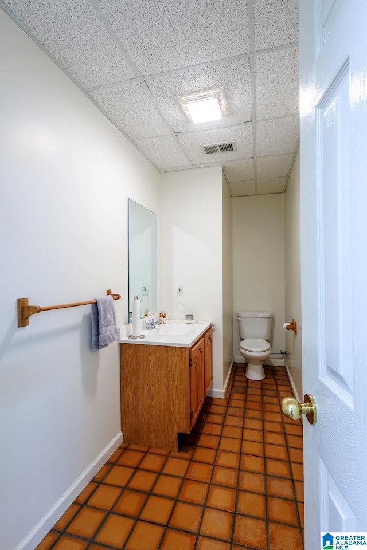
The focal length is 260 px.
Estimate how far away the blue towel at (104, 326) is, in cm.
173.3
